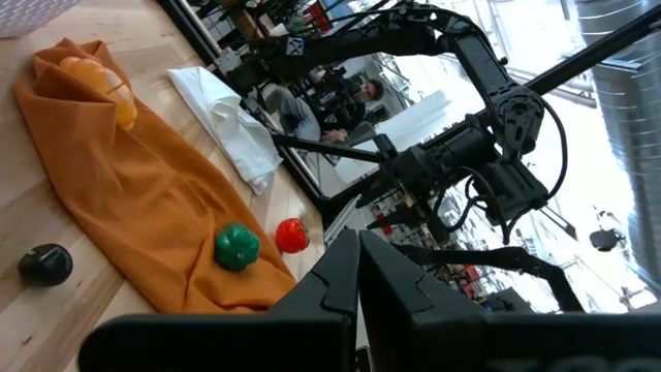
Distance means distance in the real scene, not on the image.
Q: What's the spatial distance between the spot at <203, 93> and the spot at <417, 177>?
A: 37.1 centimetres
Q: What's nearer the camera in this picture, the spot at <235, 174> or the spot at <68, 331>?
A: the spot at <68, 331>
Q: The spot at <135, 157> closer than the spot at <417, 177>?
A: yes
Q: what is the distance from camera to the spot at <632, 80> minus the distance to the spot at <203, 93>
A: 171.6 centimetres
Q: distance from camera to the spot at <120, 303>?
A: 23.0 centimetres
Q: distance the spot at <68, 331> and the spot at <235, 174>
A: 36.7 centimetres
